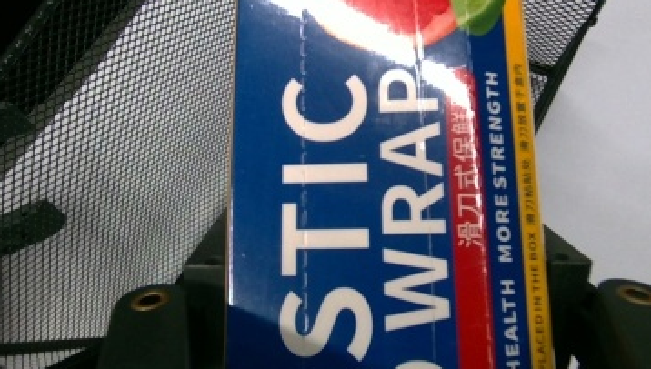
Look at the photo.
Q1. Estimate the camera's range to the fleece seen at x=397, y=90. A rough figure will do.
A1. not visible

